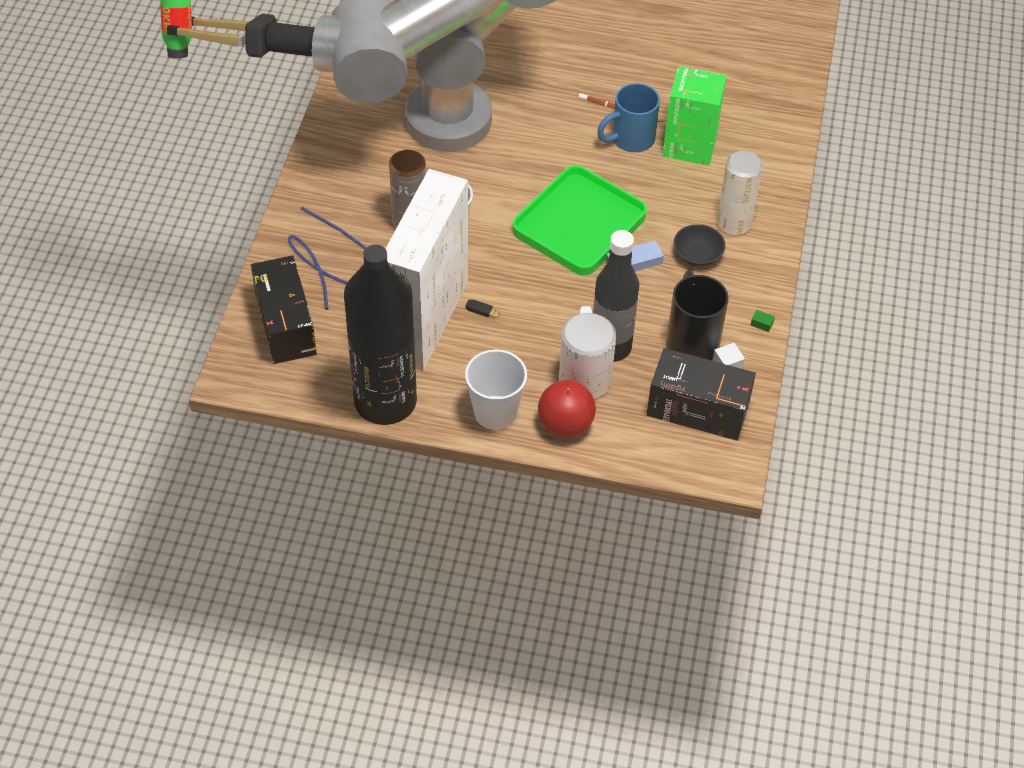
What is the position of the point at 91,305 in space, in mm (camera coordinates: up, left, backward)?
(155, 830, -3411)

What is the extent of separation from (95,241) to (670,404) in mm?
1594

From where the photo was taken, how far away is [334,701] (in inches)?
114.76

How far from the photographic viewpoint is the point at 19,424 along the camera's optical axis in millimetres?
3239

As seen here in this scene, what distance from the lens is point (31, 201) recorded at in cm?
357.0

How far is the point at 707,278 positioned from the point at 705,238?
0.189 metres

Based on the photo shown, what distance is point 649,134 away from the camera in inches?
105.48

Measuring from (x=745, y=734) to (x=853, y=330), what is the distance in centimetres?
90.8

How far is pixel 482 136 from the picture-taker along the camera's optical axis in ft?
8.862

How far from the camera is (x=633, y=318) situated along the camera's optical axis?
2399mm

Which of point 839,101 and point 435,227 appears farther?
point 839,101

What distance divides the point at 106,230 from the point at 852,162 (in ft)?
5.141

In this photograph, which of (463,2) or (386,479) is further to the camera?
(386,479)

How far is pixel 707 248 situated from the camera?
2.581 m

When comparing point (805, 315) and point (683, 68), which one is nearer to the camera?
point (683, 68)

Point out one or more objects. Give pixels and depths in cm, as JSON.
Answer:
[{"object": "mug", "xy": [697, 315], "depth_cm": 248.0}]

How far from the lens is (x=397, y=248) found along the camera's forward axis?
2.288 m

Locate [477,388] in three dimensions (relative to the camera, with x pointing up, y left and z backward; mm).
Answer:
(-6, 48, -2384)
